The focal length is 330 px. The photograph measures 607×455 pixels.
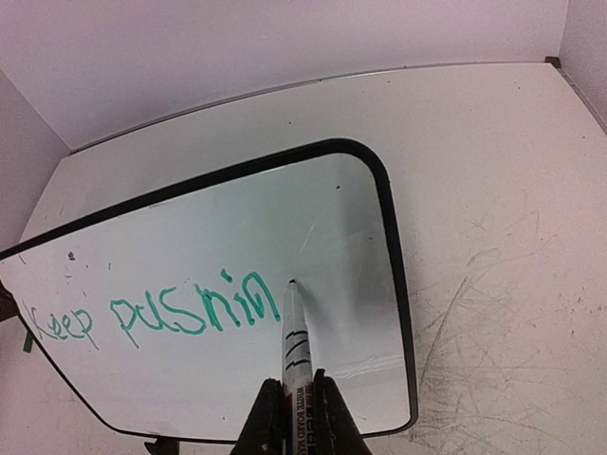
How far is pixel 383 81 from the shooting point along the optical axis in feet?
1.526

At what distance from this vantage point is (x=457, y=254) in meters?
0.289

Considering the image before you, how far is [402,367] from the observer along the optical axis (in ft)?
0.569

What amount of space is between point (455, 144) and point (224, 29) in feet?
1.325

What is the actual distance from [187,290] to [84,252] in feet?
0.223

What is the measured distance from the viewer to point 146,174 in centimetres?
50.6

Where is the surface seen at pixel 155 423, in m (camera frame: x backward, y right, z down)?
(-0.229, -0.122, 0.170)

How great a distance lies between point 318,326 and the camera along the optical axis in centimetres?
16.6

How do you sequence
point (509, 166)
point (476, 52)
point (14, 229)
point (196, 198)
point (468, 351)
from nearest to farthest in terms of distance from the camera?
point (196, 198), point (468, 351), point (509, 166), point (476, 52), point (14, 229)

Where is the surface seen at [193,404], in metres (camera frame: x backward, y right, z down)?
(-0.208, -0.076, 0.131)

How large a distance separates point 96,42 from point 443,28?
0.623 meters

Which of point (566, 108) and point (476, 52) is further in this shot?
point (476, 52)

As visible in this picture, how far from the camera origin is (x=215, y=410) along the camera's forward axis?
0.208m

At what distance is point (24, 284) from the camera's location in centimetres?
18.2

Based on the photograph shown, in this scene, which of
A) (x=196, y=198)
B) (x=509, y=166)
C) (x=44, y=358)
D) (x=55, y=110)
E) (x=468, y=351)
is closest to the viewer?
(x=196, y=198)

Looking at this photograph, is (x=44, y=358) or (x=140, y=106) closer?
(x=44, y=358)

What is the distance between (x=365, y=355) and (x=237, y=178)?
11.8 cm

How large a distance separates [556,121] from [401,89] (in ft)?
0.771

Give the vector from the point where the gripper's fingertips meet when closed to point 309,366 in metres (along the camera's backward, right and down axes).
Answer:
(-0.002, 0.002, -0.008)

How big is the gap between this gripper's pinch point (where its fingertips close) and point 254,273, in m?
0.073

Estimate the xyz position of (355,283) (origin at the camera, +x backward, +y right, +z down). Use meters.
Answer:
(-0.154, 0.028, 0.028)

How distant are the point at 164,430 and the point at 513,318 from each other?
12.73 inches

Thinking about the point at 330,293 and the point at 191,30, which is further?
the point at 191,30

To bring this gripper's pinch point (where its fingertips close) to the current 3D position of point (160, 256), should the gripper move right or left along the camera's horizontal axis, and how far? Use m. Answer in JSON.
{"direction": "left", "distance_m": 0.072}

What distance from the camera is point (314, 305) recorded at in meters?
0.161

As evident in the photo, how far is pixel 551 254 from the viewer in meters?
0.254

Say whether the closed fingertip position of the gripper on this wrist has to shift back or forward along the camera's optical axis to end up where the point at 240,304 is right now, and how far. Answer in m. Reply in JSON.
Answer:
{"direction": "forward", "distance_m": 0.071}
